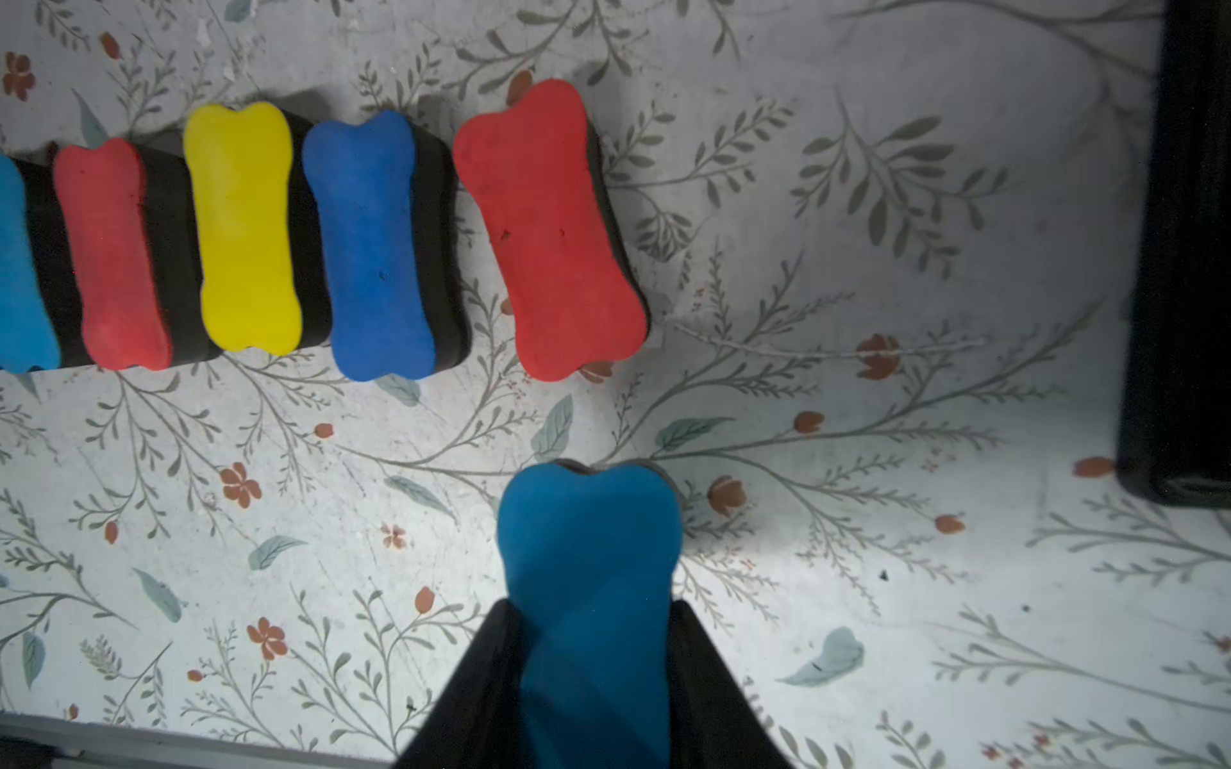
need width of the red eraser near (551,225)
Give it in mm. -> ~33 millimetres
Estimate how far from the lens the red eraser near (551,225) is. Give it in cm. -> ~11.5 centimetres
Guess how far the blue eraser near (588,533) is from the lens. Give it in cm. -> ~8.4 centimetres
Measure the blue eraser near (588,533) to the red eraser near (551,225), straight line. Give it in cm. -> ~7.3 centimetres
